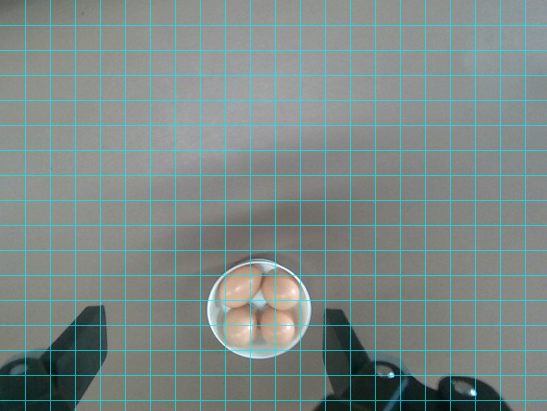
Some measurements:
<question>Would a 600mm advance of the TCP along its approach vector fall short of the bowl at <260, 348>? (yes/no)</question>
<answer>no</answer>
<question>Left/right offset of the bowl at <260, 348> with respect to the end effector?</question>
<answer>right 34mm</answer>
